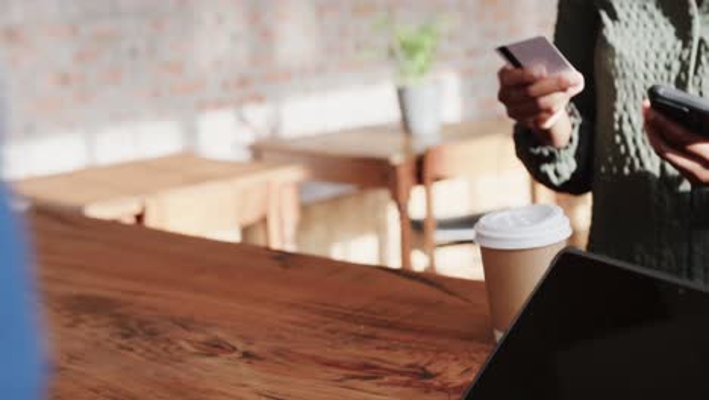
Would you say the white plastic lid located at [523, 228] or the point at [79, 8] is farther from the camera? point at [79, 8]
What's the range from the camera to the plant pot located at [421, 108] in meters? Leave out the unit. 4.34
Depth to the takeaway coffee cup located at [518, 255], please. Report lengths in meters. Leave out the unit. 1.63
Work out how far the point at [173, 112] is from the camera's viewpoint. Report lengths in meters. Leave out the unit. 4.50
Along the viewing direction, how far away is the point at [43, 29] in meters? Leave out the unit. 4.13
At what distance from the camera does the point at [234, 67] appear in meters? Leave out the unit. 4.63
What distance is there between the plant pot located at [421, 108] and the white plastic lid located at [523, 228] in meters? Leave out the unit. 2.72
